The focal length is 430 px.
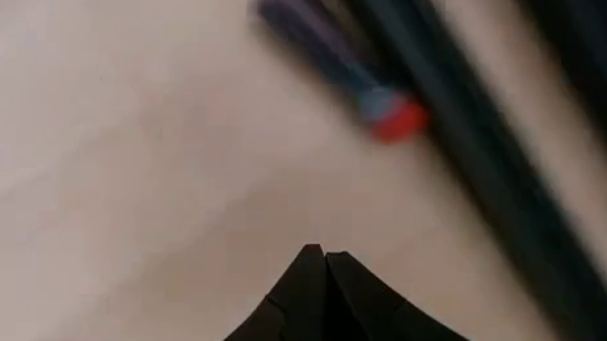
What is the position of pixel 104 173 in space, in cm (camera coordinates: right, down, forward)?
(-6.8, 0.1, 14.2)

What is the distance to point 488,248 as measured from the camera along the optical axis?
0.16 metres

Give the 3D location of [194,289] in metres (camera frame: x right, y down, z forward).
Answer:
(-0.039, 0.042, 0.147)

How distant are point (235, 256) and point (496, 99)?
103 millimetres

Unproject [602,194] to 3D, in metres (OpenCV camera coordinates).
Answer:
(0.113, 0.009, 0.164)

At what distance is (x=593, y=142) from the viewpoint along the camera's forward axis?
163 millimetres

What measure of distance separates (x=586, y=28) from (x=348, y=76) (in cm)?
7.9

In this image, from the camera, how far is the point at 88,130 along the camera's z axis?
0.14 meters

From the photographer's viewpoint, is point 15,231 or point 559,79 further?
point 559,79

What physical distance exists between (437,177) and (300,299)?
3.87 inches

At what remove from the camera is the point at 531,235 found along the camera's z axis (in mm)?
146

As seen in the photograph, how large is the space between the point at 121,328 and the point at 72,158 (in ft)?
0.20

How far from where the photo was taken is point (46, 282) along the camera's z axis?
14.1cm

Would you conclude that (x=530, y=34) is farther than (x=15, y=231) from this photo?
Yes

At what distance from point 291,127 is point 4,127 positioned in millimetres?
96

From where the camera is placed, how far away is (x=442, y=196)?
6.18 inches

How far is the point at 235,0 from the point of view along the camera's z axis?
14.6 centimetres

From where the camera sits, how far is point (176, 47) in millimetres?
144

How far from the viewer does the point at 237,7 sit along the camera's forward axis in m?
0.15

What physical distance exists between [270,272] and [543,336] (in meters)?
0.11
